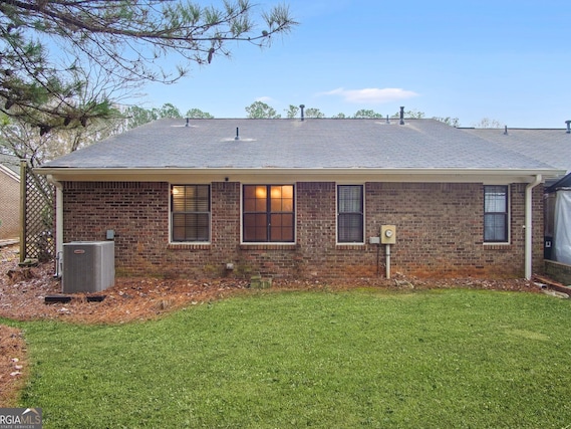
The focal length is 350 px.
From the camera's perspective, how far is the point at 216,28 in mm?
3534

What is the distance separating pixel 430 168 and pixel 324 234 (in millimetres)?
2757

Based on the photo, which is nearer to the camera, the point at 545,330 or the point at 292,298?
the point at 545,330

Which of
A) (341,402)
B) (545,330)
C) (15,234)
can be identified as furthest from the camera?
(15,234)

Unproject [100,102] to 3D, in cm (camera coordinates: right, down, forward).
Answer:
(-197, -119, 381)

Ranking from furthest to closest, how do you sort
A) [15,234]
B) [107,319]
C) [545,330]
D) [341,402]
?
[15,234] > [107,319] > [545,330] > [341,402]

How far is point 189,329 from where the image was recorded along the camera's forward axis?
4.99 m

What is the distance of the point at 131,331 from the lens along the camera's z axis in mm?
4995

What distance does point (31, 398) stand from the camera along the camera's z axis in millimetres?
3107

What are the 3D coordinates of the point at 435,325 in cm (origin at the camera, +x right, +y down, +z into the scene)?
(215, 158, 492)

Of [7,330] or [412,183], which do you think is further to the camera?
[412,183]

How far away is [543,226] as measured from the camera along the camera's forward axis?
8197mm

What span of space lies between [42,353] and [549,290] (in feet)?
29.2

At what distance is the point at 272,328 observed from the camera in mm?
4933

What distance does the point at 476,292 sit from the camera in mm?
6796

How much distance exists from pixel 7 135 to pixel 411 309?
18109mm

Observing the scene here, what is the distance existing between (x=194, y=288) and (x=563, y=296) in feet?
24.3

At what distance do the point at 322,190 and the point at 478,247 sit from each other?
12.8ft

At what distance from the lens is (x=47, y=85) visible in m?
3.70

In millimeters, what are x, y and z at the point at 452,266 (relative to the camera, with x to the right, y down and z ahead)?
(3901, 1222, 8016)

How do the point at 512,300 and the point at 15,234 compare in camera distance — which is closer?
the point at 512,300

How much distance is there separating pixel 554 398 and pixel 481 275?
18.2 ft

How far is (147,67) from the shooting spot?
372 centimetres
